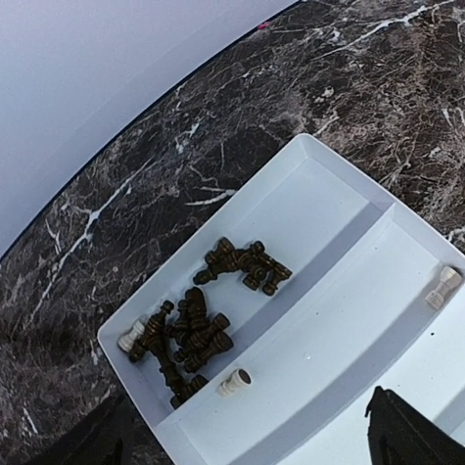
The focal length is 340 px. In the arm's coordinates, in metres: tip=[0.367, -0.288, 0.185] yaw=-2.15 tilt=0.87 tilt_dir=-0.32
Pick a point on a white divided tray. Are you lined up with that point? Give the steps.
White divided tray: pixel (348, 327)
Going straight down, the gripper lands at: (315, 387)
Gap right in the picture ≈ 0.028 m
Gap up in the picture ≈ 0.045 m
Picture right, in the arm's axes = (cos(yaw), sin(yaw)) = (cos(-2.15), sin(-2.15)) = (-0.547, -0.837)
Picture up, in the arm's axes = (-sin(yaw), cos(yaw)) = (0.837, -0.547)
Move = gap right × picture right + gap up × picture up = 0.028 × (-0.547, -0.837) + 0.045 × (0.837, -0.547) = (0.022, -0.048) m
Goal = tip + move = (0.367, -0.288) + (0.022, -0.048) = (0.389, -0.336) m
Distance to move = √(0.022² + (-0.048)²) = 0.053 m
Lined up (within 0.02 m)? 0.053 ≥ 0.02, so no
